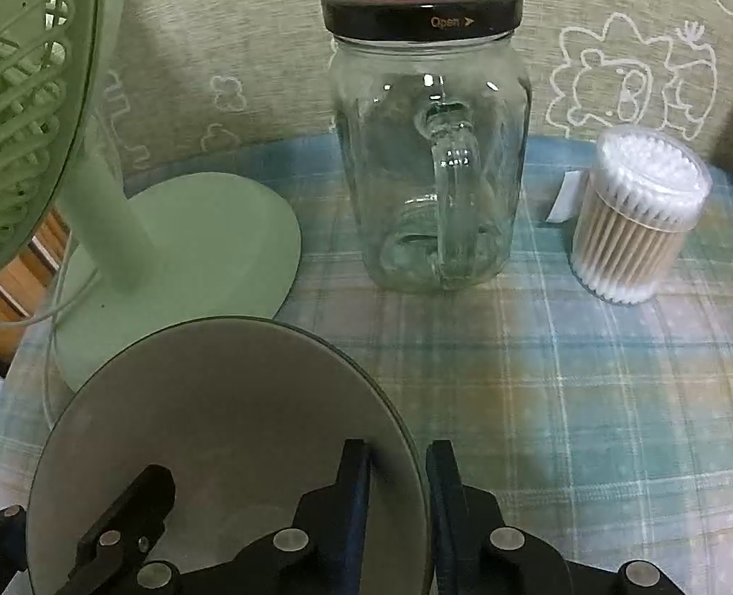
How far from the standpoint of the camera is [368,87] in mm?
136

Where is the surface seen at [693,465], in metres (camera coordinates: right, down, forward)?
(0.140, 0.069, 0.142)

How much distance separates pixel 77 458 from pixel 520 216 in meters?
0.245

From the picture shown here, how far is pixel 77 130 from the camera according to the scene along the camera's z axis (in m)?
0.093

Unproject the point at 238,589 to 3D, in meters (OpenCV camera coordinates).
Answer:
(-0.021, 0.046, 0.057)

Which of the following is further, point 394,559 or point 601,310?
point 601,310

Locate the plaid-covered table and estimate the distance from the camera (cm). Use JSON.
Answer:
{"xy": [650, 426], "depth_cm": 15.7}

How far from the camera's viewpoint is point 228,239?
0.231 m

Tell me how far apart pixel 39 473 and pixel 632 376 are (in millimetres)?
239

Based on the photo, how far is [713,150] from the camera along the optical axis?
9.65 inches

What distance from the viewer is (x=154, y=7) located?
219mm

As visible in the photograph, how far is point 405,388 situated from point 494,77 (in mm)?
128

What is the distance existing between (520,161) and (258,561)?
0.154 meters

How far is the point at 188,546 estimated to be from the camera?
5.30 inches

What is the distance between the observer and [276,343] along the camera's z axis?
0.130 meters

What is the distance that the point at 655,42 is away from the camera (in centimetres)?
20.0

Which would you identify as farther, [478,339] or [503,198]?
[478,339]

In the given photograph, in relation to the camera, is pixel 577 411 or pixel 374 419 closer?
pixel 374 419
